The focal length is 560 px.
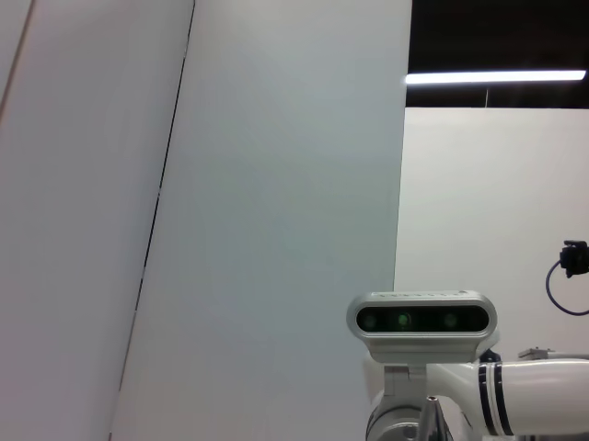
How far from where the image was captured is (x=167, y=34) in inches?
36.84

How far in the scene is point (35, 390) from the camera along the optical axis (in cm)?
66.5

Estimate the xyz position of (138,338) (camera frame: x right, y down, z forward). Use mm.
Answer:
(-235, 183, 887)

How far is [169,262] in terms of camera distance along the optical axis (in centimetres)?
91.1

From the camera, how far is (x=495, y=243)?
318.4 centimetres

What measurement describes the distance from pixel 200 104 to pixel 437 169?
2.767m

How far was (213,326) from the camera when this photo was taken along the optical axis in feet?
2.845

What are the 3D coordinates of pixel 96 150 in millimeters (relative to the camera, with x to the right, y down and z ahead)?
(-249, -94, 731)

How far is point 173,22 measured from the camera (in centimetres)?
96.1

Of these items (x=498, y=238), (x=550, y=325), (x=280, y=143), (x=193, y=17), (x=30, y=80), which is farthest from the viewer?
(x=498, y=238)

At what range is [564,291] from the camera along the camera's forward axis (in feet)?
8.859

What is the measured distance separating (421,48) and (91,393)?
389.3 cm

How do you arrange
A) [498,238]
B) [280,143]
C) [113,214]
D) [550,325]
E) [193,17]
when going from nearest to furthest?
[113,214] → [280,143] → [193,17] → [550,325] → [498,238]

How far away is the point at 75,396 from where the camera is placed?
75.4cm

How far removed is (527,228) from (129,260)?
2.858m

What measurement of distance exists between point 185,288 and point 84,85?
1.144ft

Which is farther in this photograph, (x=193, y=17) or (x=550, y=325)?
(x=550, y=325)

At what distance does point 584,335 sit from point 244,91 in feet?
8.013

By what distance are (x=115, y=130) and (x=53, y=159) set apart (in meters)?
0.149

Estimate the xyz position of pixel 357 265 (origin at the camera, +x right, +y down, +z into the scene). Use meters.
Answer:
(0.104, 0.064, 0.844)

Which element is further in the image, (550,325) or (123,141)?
(550,325)

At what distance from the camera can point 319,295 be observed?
84.6 cm

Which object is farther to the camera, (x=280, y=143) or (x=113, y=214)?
(x=280, y=143)
